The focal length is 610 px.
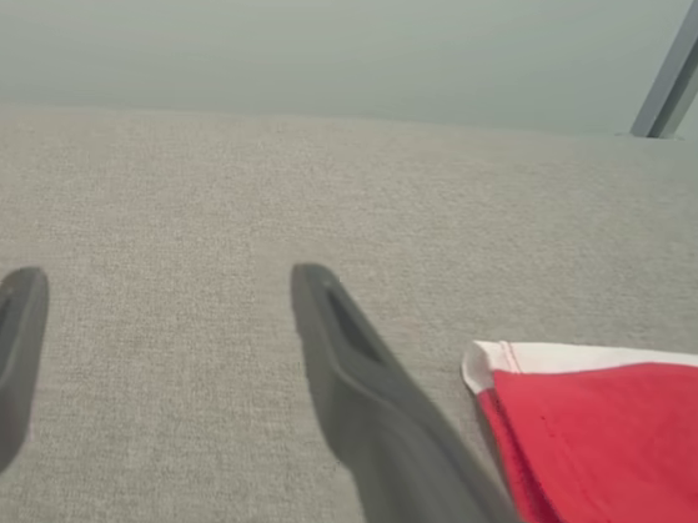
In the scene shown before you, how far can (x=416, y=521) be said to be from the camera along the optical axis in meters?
0.068

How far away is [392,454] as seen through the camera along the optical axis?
0.243 feet

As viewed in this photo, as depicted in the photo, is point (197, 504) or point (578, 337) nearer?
point (197, 504)

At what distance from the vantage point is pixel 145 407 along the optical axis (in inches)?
8.65

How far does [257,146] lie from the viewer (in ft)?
1.356

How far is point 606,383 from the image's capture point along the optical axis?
0.872ft

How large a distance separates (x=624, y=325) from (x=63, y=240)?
0.879ft

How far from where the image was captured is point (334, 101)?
802 mm

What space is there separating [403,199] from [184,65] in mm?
480

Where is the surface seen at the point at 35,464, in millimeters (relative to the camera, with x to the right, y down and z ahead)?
(-104, 71, 191)

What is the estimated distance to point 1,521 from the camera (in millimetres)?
175

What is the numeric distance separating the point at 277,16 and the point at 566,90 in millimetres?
382

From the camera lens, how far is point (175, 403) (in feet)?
0.737

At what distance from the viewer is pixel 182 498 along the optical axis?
198 mm

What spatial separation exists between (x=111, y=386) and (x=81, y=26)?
2.031 ft

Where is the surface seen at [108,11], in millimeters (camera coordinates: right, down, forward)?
(-283, -305, 682)

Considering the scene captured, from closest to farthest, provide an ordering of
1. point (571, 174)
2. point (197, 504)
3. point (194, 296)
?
point (197, 504), point (194, 296), point (571, 174)

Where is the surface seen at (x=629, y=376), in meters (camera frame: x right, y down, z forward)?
(0.106, 0.044, 0.270)

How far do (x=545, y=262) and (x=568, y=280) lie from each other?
15 millimetres

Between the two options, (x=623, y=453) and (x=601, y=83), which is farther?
(x=601, y=83)

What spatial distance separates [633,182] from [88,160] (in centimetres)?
35.4

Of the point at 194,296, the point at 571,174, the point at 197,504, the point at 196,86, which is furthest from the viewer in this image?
the point at 196,86
